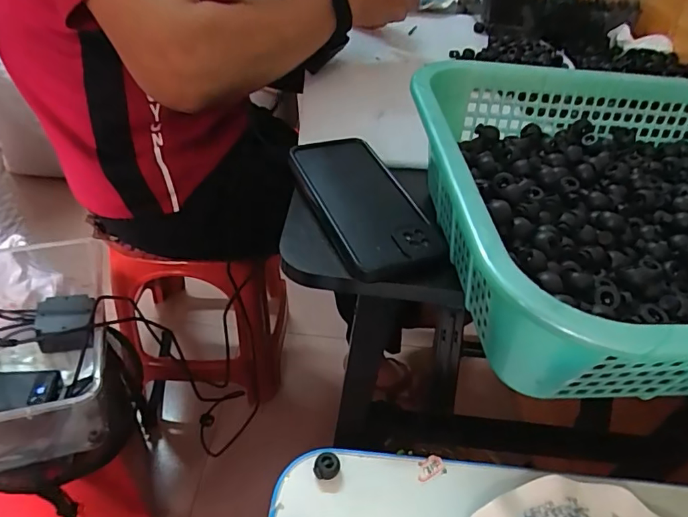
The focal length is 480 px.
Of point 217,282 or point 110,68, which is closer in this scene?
point 110,68

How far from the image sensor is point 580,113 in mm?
439

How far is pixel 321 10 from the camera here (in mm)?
520

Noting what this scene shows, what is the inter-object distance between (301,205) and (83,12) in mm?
293

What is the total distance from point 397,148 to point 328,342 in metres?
0.72

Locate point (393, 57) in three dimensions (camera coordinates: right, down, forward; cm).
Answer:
(6.9, -27.9, 67.2)

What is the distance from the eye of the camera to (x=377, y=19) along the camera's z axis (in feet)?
2.31

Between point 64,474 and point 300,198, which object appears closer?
point 300,198

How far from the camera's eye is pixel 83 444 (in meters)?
0.64

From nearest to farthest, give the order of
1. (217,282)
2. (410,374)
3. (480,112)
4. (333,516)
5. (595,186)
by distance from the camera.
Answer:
(333,516) < (595,186) < (480,112) < (217,282) < (410,374)

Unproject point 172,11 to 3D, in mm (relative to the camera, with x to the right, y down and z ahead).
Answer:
(-151, -218, 431)

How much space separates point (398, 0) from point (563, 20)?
0.33 m

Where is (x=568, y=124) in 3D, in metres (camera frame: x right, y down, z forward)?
(0.207, -0.123, 0.443)

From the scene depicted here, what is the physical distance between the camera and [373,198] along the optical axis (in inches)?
16.08

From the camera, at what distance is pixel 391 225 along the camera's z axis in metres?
0.38

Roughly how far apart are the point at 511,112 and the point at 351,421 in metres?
0.35

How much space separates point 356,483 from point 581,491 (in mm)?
156

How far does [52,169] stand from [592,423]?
1729mm

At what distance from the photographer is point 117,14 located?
44.1 cm

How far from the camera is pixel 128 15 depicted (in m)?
0.43

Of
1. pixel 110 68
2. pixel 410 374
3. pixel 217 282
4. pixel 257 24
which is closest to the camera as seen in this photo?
pixel 257 24

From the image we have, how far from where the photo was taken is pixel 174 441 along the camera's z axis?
3.338ft

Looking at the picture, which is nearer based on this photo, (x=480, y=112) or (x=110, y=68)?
(x=480, y=112)
